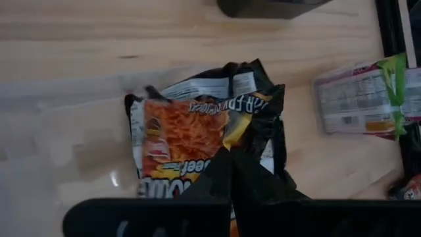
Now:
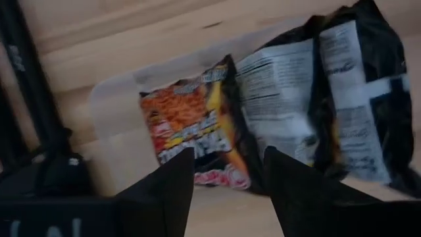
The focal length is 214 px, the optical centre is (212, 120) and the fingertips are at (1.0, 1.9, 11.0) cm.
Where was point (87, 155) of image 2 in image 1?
out of view
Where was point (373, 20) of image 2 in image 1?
[261, 74]
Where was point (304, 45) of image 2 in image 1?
[222, 81]
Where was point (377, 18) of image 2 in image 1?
[263, 74]
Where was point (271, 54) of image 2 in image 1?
[197, 85]
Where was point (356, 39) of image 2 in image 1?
[254, 84]
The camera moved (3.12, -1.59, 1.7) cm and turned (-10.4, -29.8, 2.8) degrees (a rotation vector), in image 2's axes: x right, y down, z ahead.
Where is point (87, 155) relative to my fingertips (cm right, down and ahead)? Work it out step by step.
Match in image 1: out of view, so can't triangulate
Depth ≈ 26.3 cm
Right of the camera = (x − centre x) × depth / focal length = (87 − 212) × 26.3 / 214 = -15.4 cm
Down from the camera = (y − centre y) × depth / focal length = (155 − 120) × 26.3 / 214 = 4.3 cm
From the fingertips = (right, down, depth) − fingertips = (-15.4, 4.3, 26.3) − (1.0, 1.9, 11.0) = (-16.4, 2.4, 15.3) cm
Between the fingers? no
